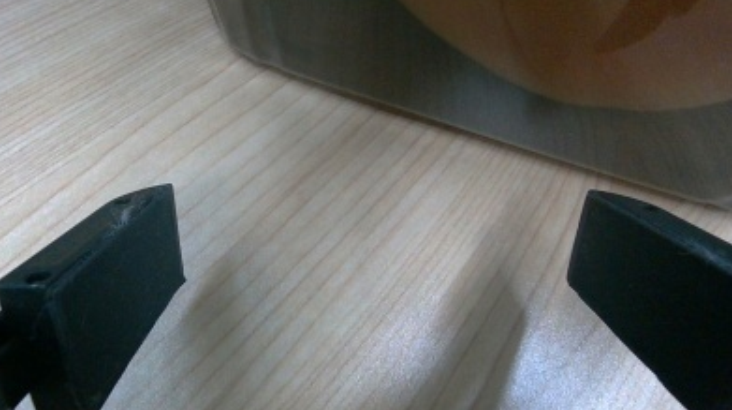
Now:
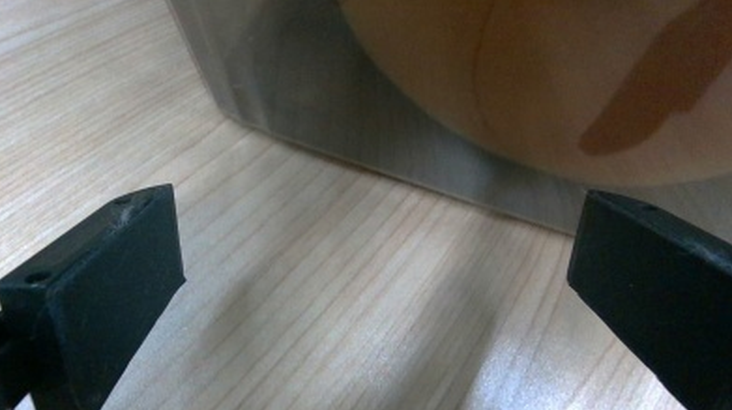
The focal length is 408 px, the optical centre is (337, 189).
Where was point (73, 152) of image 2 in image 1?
[84, 89]
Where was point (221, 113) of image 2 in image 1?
[234, 52]
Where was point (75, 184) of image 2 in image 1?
[86, 119]
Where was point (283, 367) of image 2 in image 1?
[297, 296]
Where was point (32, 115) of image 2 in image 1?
[42, 53]
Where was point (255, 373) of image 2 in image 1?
[269, 301]
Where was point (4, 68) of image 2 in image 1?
[13, 9]
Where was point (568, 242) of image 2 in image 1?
[589, 179]
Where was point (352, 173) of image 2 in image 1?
[367, 111]
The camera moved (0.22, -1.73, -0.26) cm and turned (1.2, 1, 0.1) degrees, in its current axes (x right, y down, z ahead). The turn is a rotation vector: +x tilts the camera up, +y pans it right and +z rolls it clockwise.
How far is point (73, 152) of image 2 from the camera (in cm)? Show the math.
Same point in image 1: (84, 89)
Lens distortion: small
With the camera's turn undone = (84, 89) rotated by (-1.2, -1, -0.1) degrees = (75, 97)
Parallax in y = 97 - 152 = -55 px
Pixels from centre = 97 - 189 = -92 px
Depth = (focal length * move down - pixels from centre * move ahead) / parallax = (408 * (-1.73) - (-92) * (-0.26)) / (-55) = (-705.84 - 23.92) / (-55) = -729.76 / (-55) = 13.3 cm
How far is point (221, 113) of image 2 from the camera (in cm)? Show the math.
Same point in image 1: (234, 52)
Lens distortion: small
With the camera's turn undone = (234, 52) rotated by (-1.2, -1, -0.1) degrees = (227, 61)
Parallax in y = 61 - 113 = -52 px
Pixels from centre = 61 - 189 = -128 px
Depth = (focal length * move down - pixels from centre * move ahead) / parallax = (408 * (-1.73) - (-128) * (-0.26)) / (-52) = (-705.84 - 33.28) / (-52) = -739.12 / (-52) = 14.2 cm
